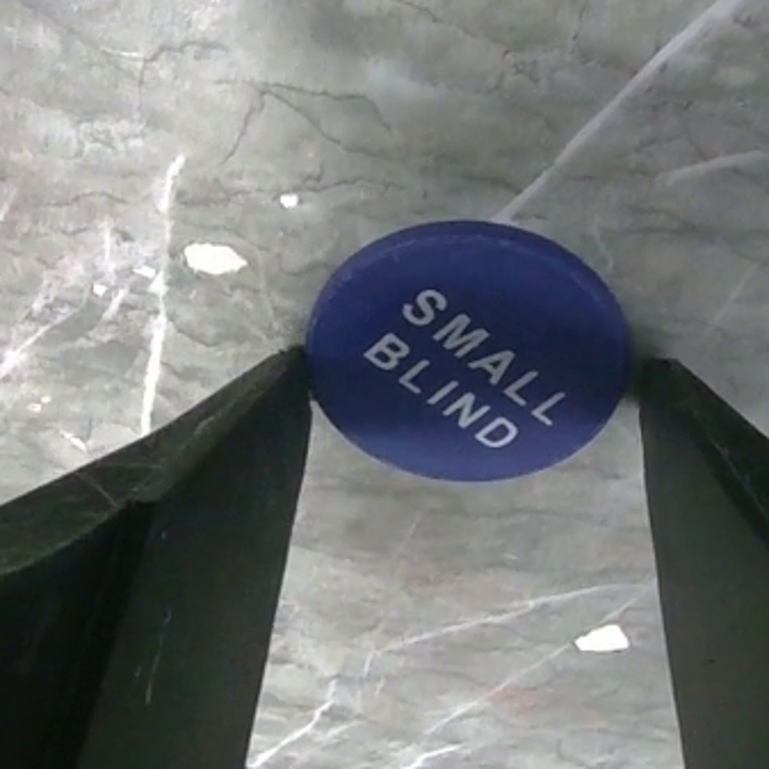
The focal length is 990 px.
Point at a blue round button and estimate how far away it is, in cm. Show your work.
Position in the image: (466, 322)
Edges: (306, 351), (628, 351)
Size in pixels = 628 - 306 = 322 px
Real size ~ 4.8 cm
Depth = focal length * real size / size in pixels = 990 * 4.8 / 322 = 14.8 cm
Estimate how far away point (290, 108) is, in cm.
12.7
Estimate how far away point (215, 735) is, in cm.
10.5
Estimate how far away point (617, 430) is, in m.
0.159
